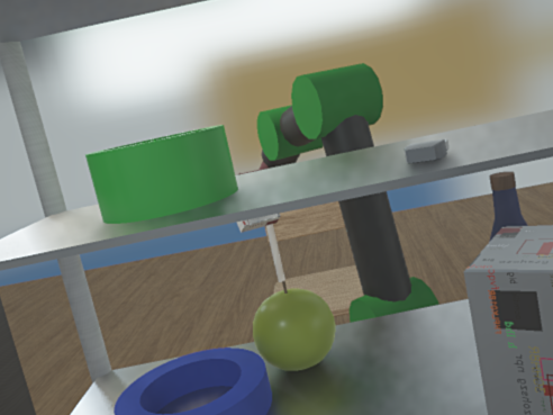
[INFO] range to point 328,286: 209 cm.
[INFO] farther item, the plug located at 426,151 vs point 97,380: Point 97,380.
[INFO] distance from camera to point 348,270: 222 cm.
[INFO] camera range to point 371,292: 63 cm.
